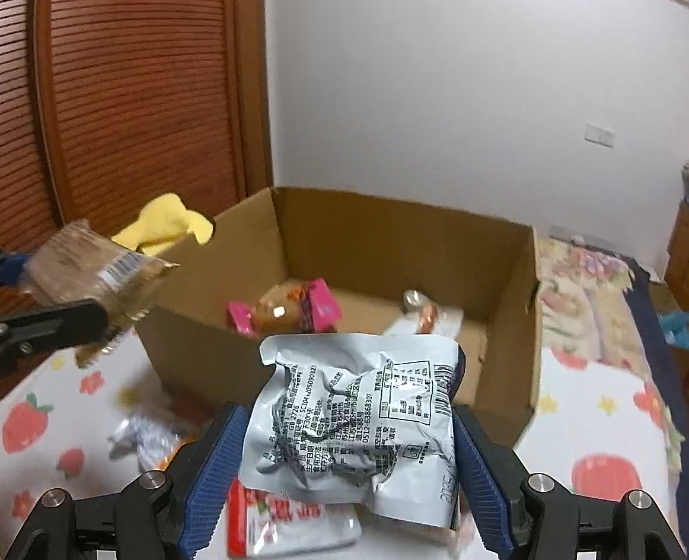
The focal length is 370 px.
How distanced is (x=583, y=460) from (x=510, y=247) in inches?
8.58

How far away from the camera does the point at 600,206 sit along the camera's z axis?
165.1 cm

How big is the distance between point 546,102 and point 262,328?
190.9cm

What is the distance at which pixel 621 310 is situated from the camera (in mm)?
888

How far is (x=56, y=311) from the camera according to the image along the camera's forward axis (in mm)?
108

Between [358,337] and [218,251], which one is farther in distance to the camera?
[218,251]

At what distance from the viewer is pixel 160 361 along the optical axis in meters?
0.288

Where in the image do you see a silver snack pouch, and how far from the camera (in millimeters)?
[356, 425], 100 millimeters

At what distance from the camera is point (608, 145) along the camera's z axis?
1475 mm

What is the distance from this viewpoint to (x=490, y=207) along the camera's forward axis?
1.968 m

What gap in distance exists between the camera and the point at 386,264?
417 millimetres

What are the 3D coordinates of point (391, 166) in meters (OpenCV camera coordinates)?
(0.276, -0.681, 2.109)

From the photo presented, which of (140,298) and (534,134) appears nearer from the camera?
(140,298)

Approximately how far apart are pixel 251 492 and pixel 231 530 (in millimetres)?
33

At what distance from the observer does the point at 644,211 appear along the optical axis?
59.73 inches

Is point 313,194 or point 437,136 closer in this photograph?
point 313,194

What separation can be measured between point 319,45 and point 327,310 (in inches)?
82.10

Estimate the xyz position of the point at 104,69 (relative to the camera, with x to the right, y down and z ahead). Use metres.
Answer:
(-0.612, -0.562, 0.672)
